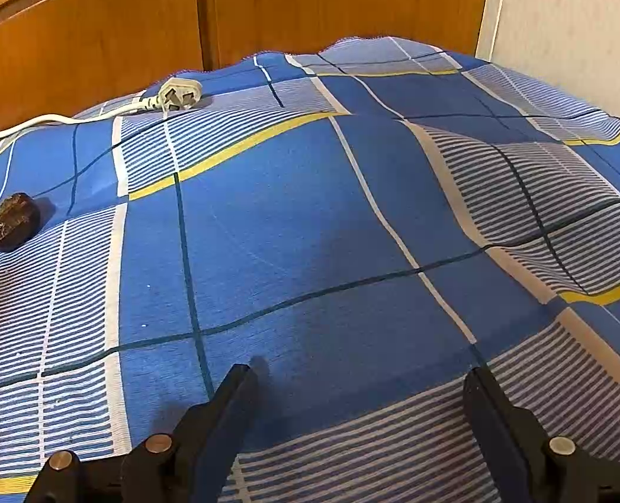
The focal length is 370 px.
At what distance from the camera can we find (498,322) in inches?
4.86

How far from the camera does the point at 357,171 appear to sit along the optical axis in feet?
0.597

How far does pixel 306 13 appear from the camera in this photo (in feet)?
1.181

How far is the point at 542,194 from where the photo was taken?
0.516 ft

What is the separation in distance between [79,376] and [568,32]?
543 millimetres

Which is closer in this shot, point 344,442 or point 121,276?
point 344,442

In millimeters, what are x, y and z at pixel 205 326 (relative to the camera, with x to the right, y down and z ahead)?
(-40, 28, 133)

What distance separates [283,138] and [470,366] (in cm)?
14.6

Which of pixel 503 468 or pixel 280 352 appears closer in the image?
pixel 503 468

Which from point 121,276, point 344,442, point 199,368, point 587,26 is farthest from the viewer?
point 587,26

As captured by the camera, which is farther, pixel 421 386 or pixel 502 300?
pixel 502 300

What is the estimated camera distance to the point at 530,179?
0.160 metres

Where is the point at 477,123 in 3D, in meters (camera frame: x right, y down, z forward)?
(0.130, -0.105, 0.255)

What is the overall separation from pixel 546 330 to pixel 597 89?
37.5 cm

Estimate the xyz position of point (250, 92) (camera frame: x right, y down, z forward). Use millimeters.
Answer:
(-56, -140, 298)

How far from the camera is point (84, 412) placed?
0.105 meters

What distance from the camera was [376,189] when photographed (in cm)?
17.9

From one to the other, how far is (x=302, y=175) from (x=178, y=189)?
2.81 inches

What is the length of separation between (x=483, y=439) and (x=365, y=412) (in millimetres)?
38

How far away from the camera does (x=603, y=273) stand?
5.41 inches

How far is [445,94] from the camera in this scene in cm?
29.4

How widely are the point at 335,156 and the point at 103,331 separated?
13.8 cm

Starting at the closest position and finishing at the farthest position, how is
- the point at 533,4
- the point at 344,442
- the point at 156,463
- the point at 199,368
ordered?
the point at 156,463 < the point at 344,442 < the point at 199,368 < the point at 533,4
